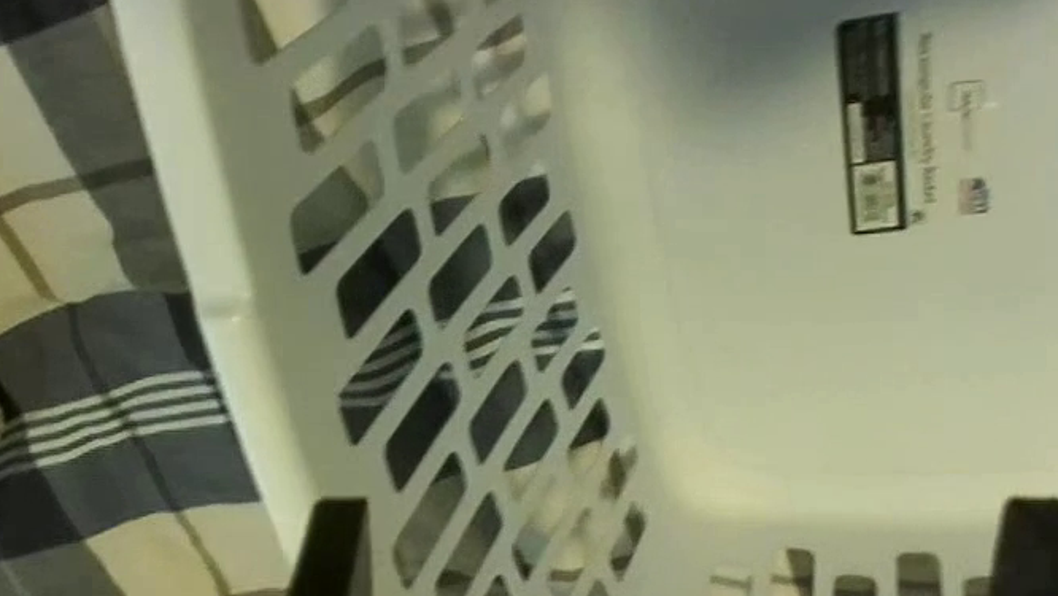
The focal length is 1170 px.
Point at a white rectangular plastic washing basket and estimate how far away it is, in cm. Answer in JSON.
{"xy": [817, 175], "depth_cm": 52.6}
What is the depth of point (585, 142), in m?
0.547
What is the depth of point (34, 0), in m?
0.557
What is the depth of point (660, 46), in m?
0.513
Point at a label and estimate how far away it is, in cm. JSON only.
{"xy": [866, 37], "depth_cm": 48.8}
